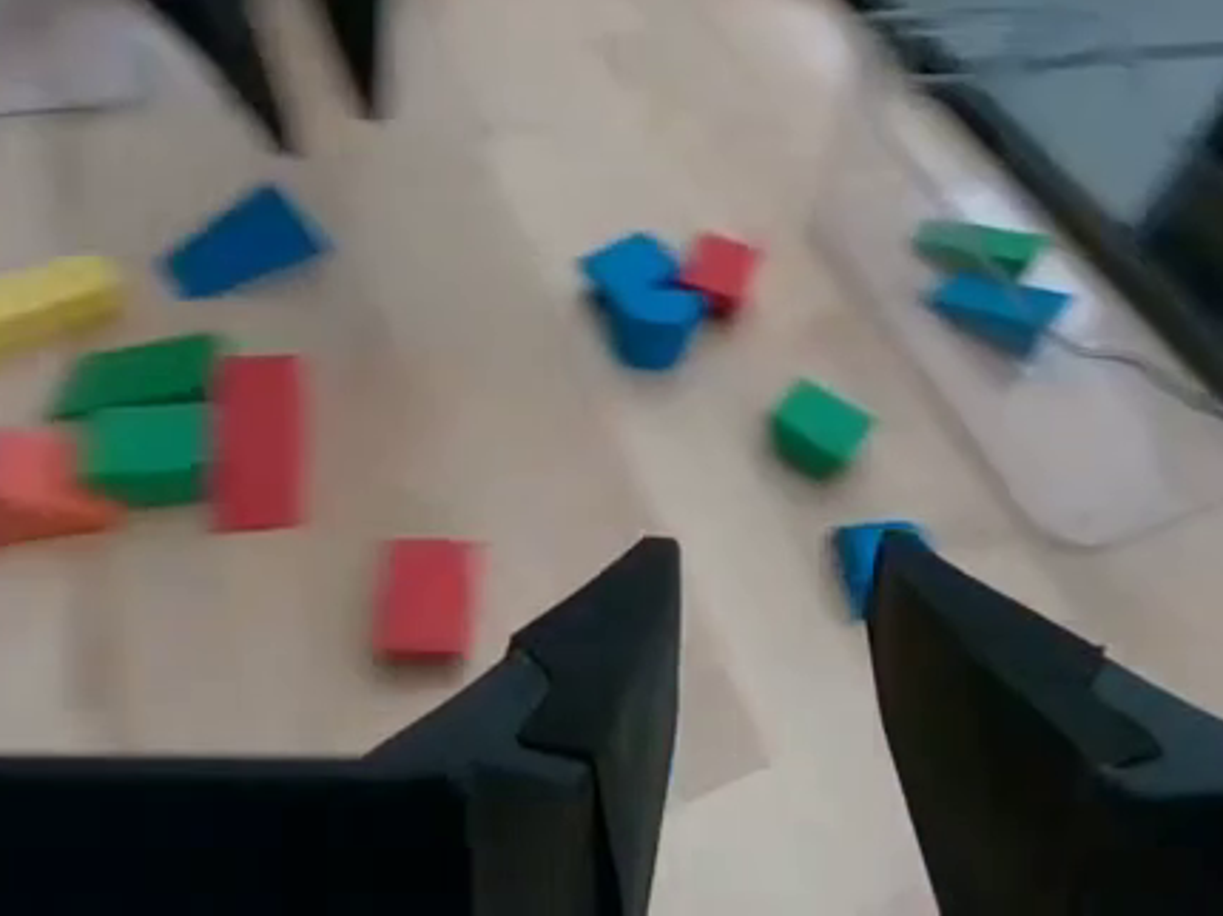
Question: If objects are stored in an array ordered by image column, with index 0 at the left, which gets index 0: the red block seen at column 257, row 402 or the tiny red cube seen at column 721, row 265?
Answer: The red block

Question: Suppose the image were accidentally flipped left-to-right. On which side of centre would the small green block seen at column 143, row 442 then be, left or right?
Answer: Right

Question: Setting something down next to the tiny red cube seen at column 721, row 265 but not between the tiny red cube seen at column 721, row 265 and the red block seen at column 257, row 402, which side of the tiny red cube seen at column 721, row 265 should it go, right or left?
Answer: Right

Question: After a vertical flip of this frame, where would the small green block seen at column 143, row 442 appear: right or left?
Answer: Left

